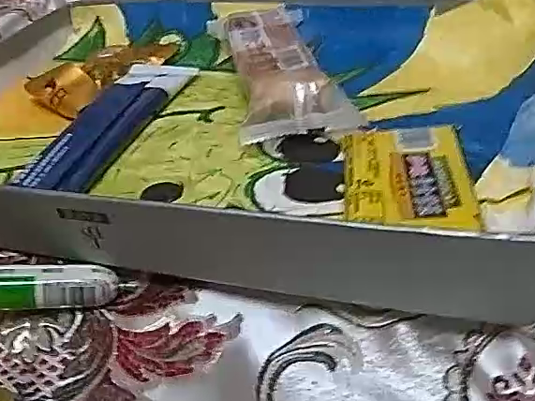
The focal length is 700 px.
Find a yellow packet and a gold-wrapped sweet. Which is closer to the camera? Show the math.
Yellow packet: at (408, 175), depth ≈ 27.6 cm
Gold-wrapped sweet: at (66, 84), depth ≈ 38.9 cm
Comparison: 27.6 < 38.9
Answer: yellow packet
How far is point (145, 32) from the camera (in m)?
0.47
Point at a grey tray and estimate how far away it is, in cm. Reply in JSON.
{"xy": [183, 249], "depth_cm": 25.2}
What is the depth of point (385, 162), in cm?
28.7
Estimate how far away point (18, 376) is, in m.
0.26
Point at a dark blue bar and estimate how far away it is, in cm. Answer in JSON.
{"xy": [91, 129], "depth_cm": 35.2}
